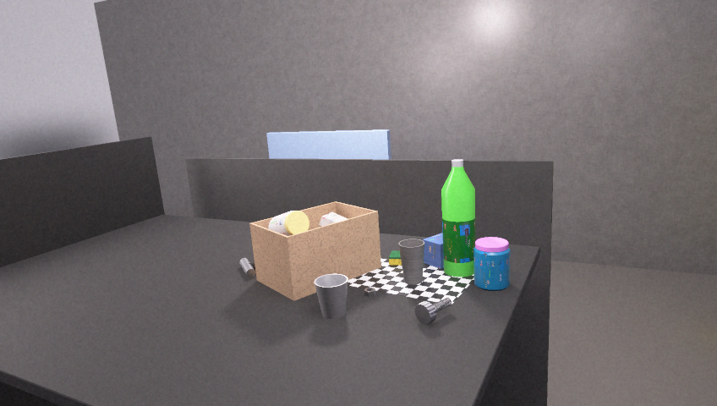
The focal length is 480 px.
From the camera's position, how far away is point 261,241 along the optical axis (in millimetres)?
1301

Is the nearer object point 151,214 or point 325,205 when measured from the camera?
point 325,205

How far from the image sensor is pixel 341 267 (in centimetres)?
130.9

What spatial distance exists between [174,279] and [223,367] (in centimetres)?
56.4

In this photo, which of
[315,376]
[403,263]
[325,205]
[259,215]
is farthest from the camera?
[259,215]

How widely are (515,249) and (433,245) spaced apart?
292mm

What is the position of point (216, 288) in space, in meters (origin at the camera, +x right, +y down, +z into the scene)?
(-0.394, 0.239, 1.339)

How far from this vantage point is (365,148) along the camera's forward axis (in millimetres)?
2882

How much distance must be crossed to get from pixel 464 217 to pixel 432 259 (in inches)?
7.29

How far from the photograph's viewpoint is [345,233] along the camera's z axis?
1301mm

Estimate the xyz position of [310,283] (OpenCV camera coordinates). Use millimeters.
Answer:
(-124, 210, 1251)

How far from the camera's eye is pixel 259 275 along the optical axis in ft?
4.44

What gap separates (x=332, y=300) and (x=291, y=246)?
0.18 meters

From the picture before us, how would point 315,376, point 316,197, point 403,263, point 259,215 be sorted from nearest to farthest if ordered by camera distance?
point 315,376 → point 403,263 → point 316,197 → point 259,215

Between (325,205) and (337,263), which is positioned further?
(325,205)

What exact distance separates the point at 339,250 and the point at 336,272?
6.1 cm

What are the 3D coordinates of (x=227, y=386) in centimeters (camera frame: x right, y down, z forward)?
(-24.2, 33.9, 88.6)

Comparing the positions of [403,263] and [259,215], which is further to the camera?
[259,215]

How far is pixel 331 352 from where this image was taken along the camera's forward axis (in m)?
0.98

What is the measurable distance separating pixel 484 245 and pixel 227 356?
647mm

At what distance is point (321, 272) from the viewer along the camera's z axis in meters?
1.27

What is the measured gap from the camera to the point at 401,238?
1660 millimetres

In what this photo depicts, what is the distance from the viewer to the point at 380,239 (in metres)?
1.66
